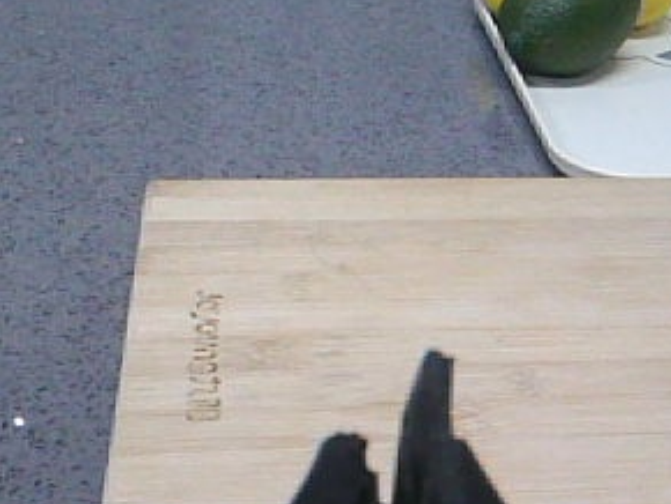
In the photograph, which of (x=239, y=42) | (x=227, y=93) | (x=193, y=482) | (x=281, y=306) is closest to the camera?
(x=193, y=482)

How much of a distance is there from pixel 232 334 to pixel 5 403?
75 mm

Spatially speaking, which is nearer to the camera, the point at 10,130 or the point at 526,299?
the point at 526,299

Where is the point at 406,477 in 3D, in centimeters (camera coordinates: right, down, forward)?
(0.8, 2.5, 12.6)

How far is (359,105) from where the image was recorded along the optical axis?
1.913ft

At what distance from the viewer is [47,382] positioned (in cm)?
38.4

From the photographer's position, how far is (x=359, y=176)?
517 millimetres

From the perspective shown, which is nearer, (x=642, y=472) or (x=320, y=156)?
(x=642, y=472)

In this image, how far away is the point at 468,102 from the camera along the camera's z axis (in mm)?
590

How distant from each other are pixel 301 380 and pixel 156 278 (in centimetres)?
7.8

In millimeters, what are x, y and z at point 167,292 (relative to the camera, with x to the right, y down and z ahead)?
(-59, 14, 402)

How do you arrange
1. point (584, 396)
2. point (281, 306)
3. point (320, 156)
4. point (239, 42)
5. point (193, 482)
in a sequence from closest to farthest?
point (193, 482)
point (584, 396)
point (281, 306)
point (320, 156)
point (239, 42)

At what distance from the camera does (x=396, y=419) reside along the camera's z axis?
0.35 meters

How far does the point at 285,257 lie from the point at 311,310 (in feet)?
0.12

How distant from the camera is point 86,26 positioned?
658 millimetres

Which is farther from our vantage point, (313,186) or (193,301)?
(313,186)

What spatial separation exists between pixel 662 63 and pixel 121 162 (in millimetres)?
315

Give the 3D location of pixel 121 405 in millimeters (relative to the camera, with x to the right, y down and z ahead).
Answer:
(-65, 47, 350)

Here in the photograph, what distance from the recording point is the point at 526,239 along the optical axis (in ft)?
1.45

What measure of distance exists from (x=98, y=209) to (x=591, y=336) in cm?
21.6

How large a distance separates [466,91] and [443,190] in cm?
14.5

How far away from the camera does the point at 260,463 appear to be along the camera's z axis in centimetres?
33.0

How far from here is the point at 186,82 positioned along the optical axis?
23.66 inches
